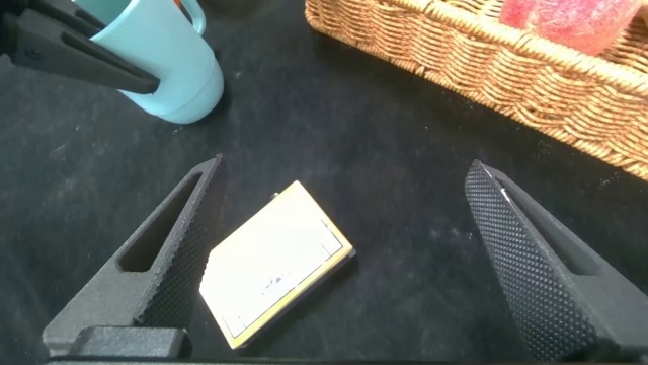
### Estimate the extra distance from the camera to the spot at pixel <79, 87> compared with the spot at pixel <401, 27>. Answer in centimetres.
My estimate is 11.6 cm.

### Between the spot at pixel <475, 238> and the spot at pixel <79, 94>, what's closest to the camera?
The spot at pixel <475, 238>, I think.

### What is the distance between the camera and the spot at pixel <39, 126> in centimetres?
Close to 33.4 cm.

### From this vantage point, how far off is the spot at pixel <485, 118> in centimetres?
The spot at pixel <485, 118> sits about 23.0 cm away.

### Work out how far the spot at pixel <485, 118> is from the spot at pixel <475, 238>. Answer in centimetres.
approx 8.7 cm

